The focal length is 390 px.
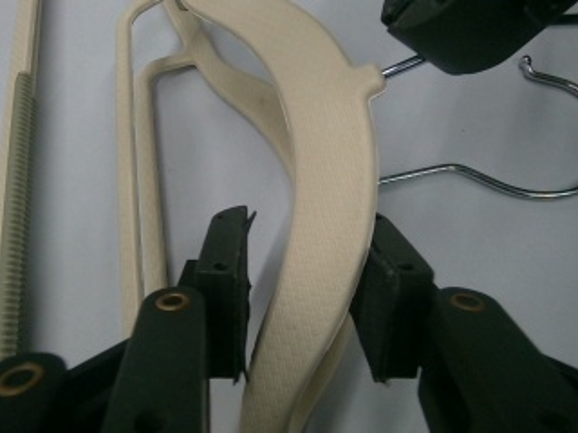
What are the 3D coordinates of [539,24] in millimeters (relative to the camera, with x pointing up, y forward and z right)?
(35, 76, 46)

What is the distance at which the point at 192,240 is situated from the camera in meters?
0.13

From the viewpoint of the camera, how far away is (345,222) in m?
0.08

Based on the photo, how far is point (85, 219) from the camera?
13.5cm

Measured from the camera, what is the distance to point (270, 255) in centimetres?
12.3

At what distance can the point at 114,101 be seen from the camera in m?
0.15

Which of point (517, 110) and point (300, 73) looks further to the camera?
point (517, 110)

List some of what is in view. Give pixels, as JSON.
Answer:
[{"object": "cream plastic clothes hanger", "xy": [324, 181]}]

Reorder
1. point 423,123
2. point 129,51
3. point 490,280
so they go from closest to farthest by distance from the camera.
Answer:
point 490,280, point 423,123, point 129,51

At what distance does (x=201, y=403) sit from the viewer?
0.05 metres

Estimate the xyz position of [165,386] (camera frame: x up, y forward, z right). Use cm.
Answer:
(-2.2, 5.0, -1.6)

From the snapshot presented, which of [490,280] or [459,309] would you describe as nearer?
[459,309]

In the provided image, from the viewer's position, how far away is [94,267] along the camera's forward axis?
5.01 inches

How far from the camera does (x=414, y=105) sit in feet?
0.45

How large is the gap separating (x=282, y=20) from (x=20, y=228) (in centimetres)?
11.4

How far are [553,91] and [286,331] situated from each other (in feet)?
0.39

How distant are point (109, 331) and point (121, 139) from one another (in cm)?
7.0

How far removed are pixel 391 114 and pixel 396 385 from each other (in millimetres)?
86
